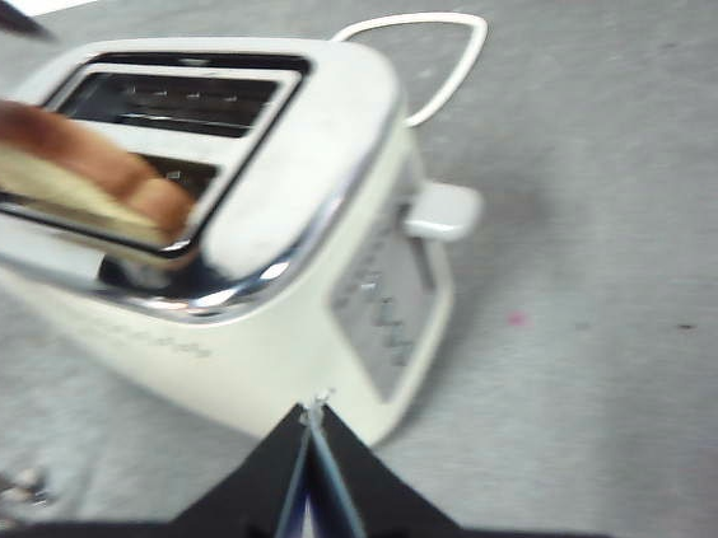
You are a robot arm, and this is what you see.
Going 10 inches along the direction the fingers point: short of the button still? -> no
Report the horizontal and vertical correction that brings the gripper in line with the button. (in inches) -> right: 2.2 inches, up: 0.7 inches
